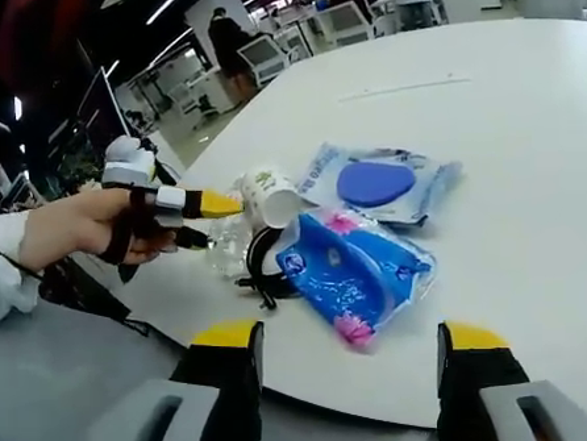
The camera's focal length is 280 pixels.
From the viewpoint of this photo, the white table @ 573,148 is 20.6 cm away.
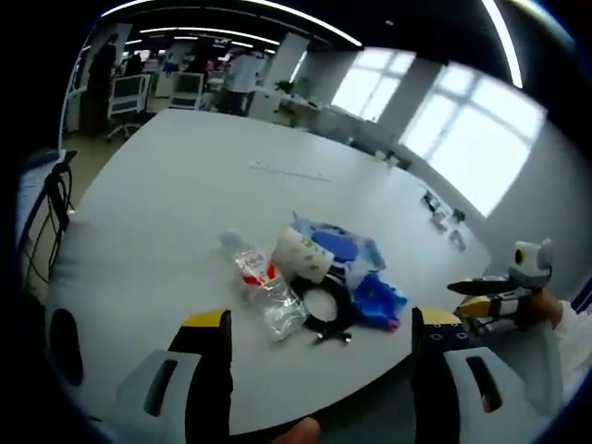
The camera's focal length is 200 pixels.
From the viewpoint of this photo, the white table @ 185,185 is 35.7 cm away.
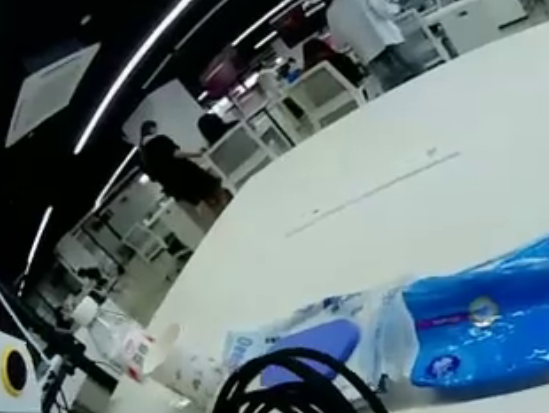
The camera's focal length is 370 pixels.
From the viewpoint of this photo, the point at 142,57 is 454.3 cm away.
